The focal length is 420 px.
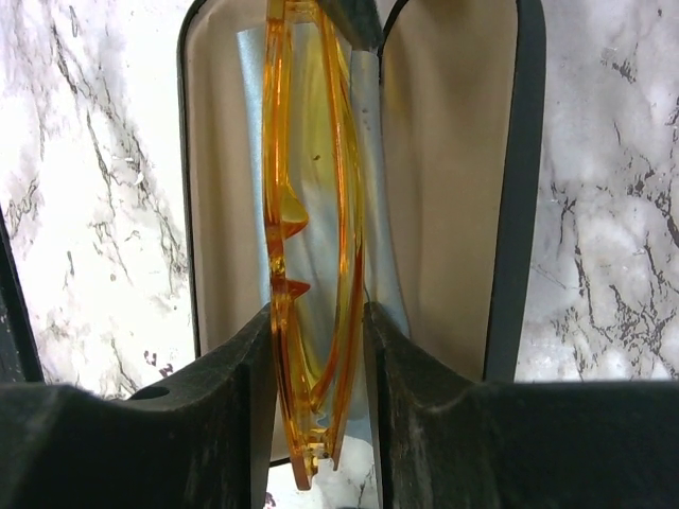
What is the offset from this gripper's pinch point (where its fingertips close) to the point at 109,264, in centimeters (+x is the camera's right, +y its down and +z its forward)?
(-10.9, -1.6, 5.5)

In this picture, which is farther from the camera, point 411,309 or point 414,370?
point 411,309

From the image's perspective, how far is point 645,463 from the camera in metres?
0.03

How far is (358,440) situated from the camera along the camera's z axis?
0.18m

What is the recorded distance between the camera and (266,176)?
0.12 m

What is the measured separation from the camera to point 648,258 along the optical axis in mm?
129

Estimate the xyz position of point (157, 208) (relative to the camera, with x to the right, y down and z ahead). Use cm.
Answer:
(-8.4, -2.2, 18.7)

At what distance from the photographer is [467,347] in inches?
4.33

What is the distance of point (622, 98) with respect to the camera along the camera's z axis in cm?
12.2

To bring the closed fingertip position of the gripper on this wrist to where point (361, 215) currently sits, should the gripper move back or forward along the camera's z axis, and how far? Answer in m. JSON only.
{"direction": "back", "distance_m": 0.022}

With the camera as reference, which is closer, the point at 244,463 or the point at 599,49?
the point at 244,463

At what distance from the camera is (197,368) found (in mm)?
87

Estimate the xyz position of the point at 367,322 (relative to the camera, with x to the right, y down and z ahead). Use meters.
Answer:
(0.008, 0.020, 0.127)

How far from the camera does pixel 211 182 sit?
0.14 meters

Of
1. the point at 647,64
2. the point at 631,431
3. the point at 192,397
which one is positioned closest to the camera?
the point at 631,431

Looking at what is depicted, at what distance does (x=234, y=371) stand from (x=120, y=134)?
0.15 m

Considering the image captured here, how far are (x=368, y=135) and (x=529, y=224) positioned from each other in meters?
0.05

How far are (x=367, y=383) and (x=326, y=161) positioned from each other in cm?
7.3

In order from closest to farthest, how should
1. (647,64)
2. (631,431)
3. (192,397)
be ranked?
(631,431), (192,397), (647,64)

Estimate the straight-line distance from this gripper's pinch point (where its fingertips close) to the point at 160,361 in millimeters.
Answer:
107

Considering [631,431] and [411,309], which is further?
[411,309]

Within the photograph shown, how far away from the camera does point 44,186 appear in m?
0.21

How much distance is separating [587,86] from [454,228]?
64mm

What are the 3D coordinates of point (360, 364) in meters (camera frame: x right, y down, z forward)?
(0.006, 0.037, 0.145)

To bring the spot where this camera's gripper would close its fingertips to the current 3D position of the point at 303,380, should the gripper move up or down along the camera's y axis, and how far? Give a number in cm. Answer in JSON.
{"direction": "down", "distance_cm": 2.0}

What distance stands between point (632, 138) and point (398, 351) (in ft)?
0.32
